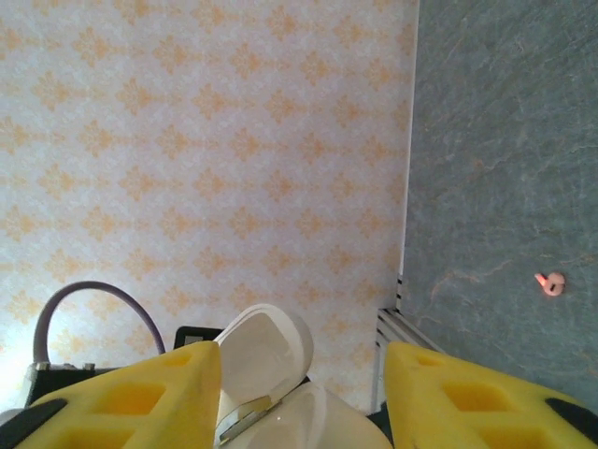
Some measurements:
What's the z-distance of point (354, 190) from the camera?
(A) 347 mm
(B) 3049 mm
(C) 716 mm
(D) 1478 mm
C

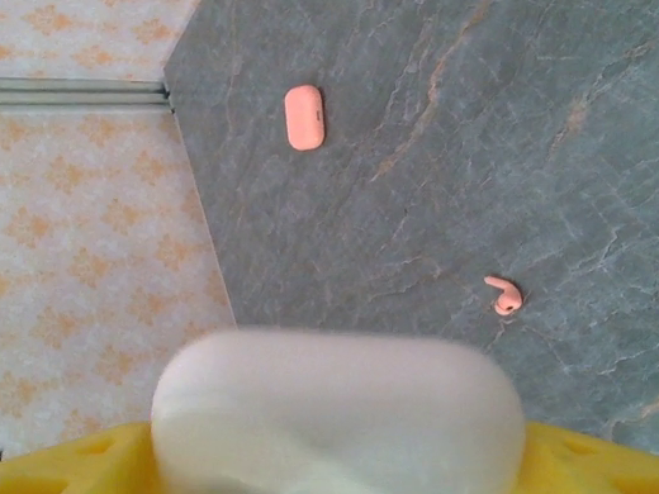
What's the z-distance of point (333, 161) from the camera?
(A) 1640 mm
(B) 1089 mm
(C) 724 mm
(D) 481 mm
D

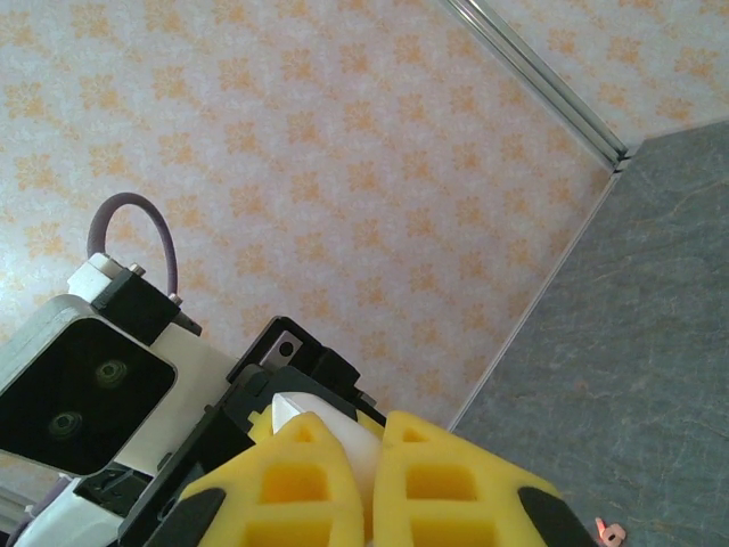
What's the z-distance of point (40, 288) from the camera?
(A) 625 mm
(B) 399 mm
A

